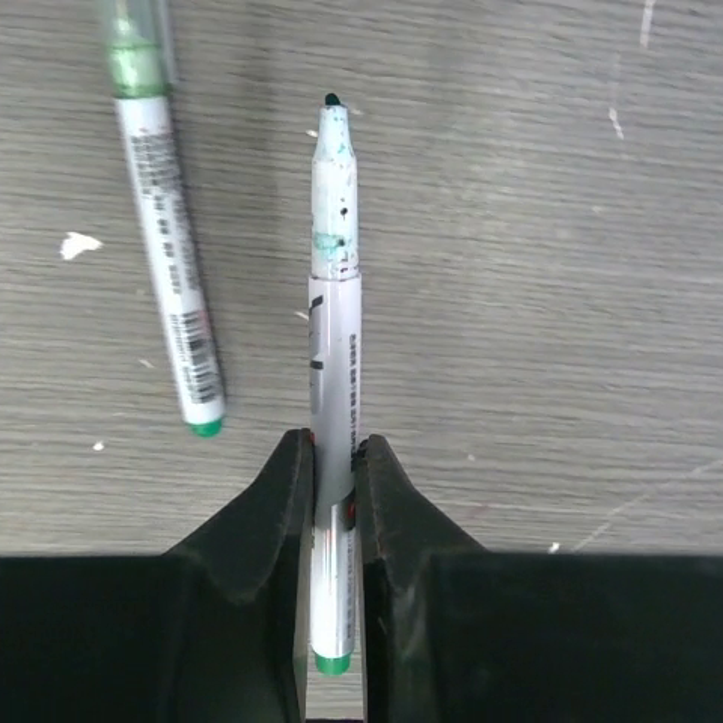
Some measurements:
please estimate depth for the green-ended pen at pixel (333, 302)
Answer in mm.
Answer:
124 millimeters
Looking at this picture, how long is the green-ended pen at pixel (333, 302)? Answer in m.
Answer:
0.123 meters
